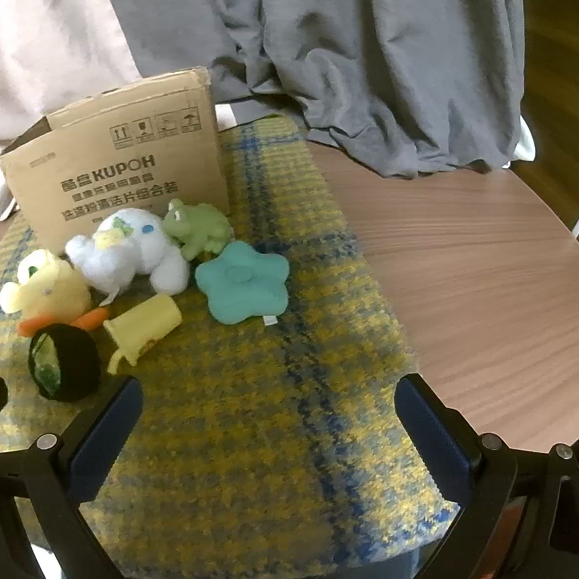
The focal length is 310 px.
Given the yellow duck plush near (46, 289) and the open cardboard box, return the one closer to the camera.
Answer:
yellow duck plush
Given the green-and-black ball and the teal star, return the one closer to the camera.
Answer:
green-and-black ball
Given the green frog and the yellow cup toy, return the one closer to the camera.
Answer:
yellow cup toy
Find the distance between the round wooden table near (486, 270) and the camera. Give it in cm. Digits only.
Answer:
27.2
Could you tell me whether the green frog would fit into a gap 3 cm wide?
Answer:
No.
